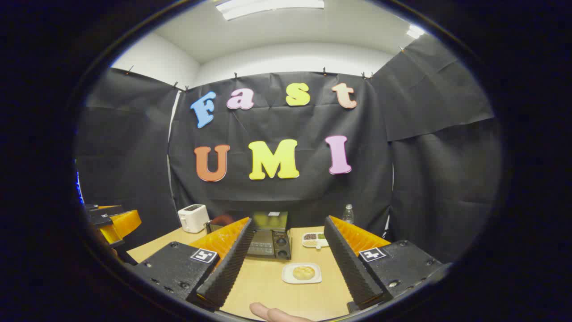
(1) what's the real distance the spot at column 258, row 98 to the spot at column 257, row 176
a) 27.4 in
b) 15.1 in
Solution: a
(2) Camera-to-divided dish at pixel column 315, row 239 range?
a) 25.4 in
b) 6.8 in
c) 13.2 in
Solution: a
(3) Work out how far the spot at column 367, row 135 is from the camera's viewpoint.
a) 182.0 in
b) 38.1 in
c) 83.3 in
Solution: b
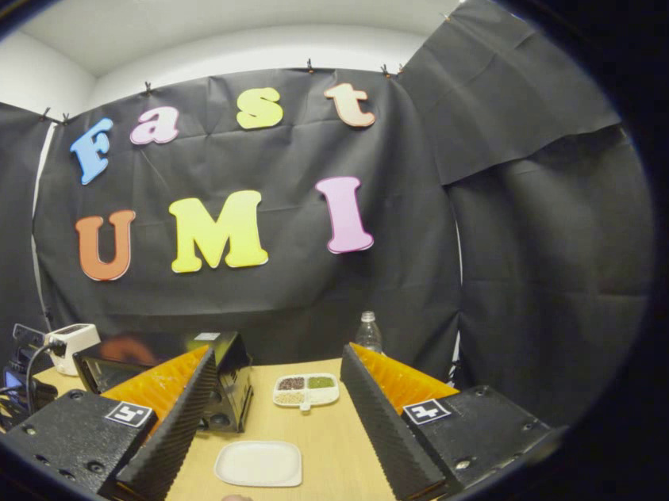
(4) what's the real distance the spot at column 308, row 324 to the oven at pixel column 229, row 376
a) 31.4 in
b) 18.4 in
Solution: b
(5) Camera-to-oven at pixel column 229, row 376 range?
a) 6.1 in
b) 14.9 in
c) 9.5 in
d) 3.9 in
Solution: b
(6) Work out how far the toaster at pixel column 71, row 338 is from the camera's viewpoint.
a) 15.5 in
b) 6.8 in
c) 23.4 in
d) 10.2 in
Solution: a
